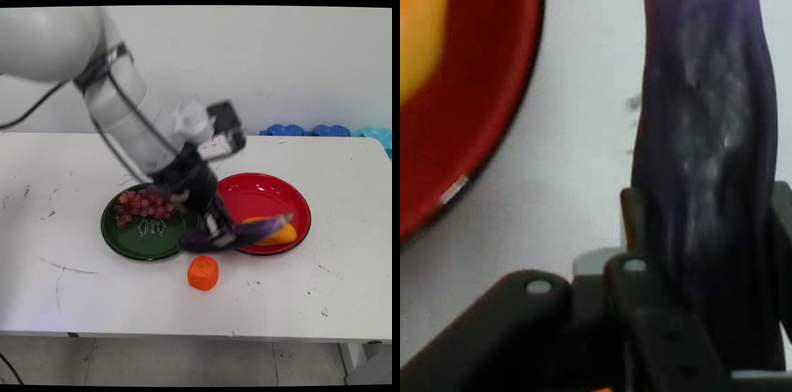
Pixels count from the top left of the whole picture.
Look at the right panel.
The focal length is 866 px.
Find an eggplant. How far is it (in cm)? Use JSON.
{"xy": [705, 121], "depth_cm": 18.0}
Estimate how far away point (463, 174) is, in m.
0.312
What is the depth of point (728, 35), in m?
0.184
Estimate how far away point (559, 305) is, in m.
0.141
